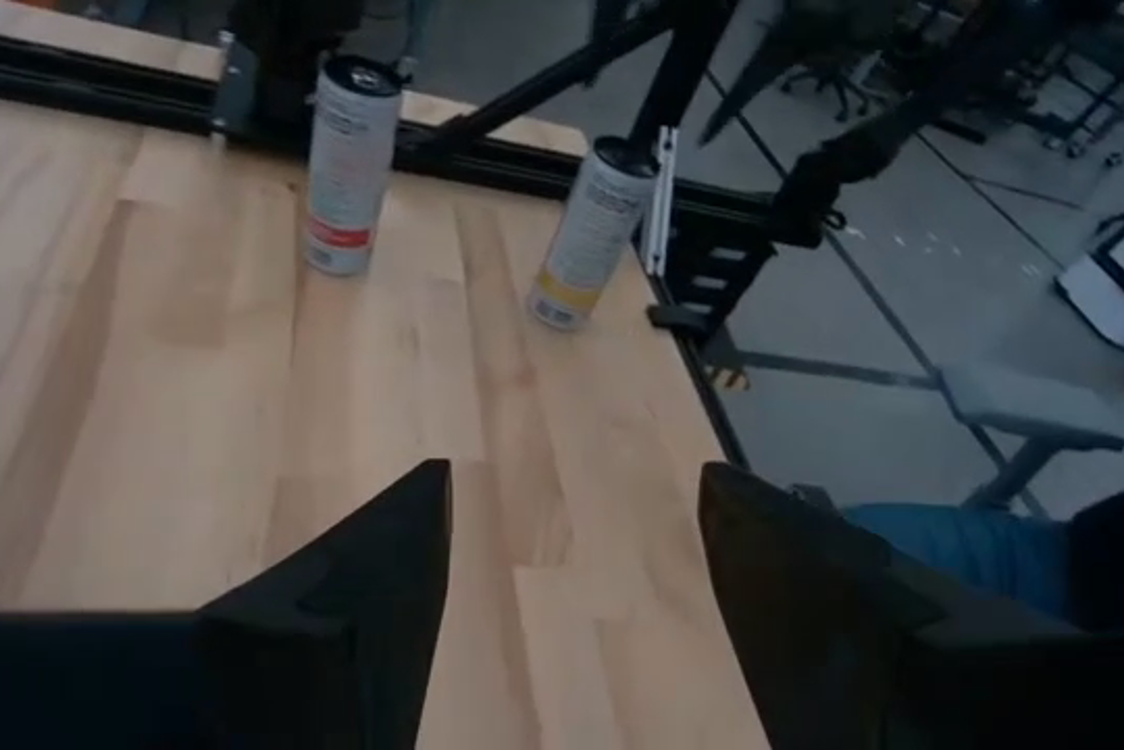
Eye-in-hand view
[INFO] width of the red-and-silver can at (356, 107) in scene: 5.5 cm.
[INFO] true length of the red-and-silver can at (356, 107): 16.0 cm.
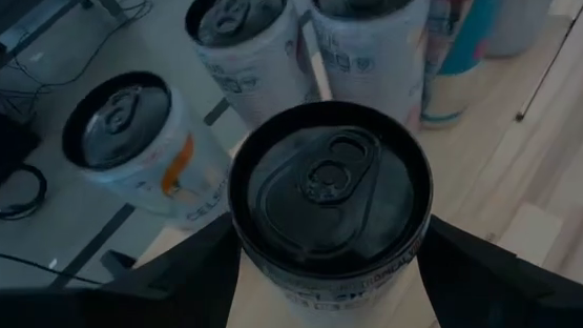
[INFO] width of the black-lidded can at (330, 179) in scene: 5.3 cm.
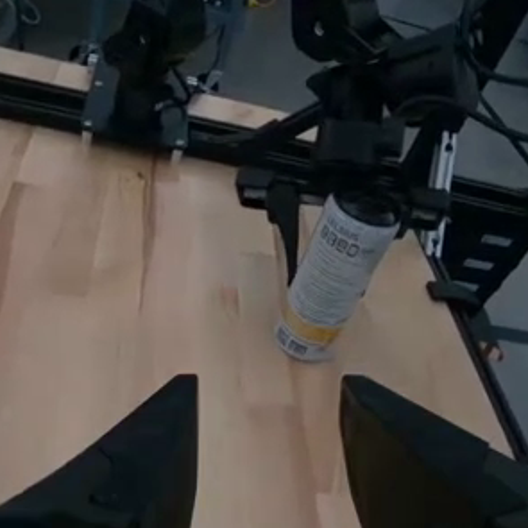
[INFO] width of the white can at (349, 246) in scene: 5.6 cm.
